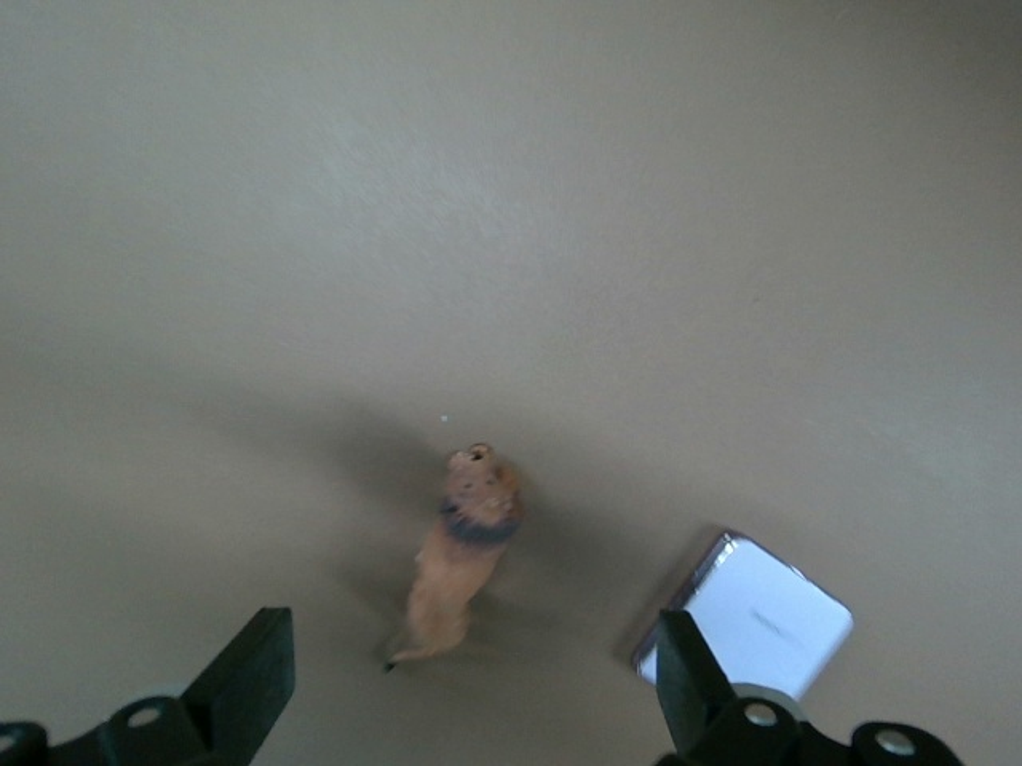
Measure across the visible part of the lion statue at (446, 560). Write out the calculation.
Physical span ≈ 3.3 cm
Endpoints: (418, 551), (491, 575)
Apparent span = √((491 - 418)² + (575 - 551)²) = 77 px
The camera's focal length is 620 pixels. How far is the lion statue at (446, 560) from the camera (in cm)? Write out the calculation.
Depth = focal length · physical span / apparent span = 620 · 3.3 / 77 = 26.6 cm
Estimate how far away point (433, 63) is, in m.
0.28
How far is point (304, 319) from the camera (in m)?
0.29
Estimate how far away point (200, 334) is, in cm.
28.3
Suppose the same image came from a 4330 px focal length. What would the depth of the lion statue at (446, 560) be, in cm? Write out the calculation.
Depth = focal length · physical span / apparent span = 4330 · 3.3 / 77 = 185.6 cm
